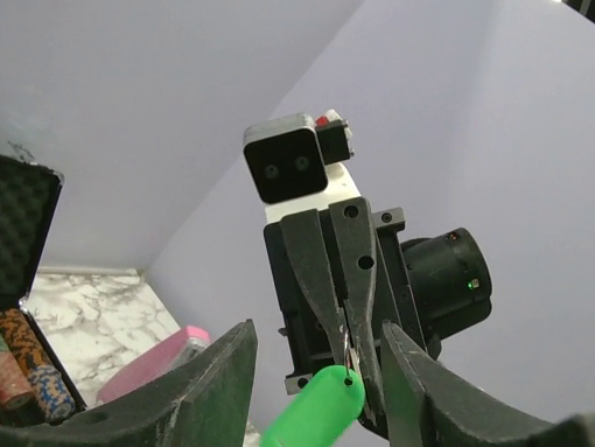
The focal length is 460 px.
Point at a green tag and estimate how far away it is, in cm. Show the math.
Position in the image: (329, 403)
Edge pixels: (289, 405), (331, 444)
Apparent size = √((331 − 289)² + (444 − 405)²) = 57 px
True size ≈ 1.9 cm
Distance = focal length × true size ÷ apparent size = 460 × 1.9 ÷ 57 = 15.3 cm
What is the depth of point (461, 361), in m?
0.81
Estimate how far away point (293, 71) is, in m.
0.91
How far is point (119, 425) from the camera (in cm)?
7.0
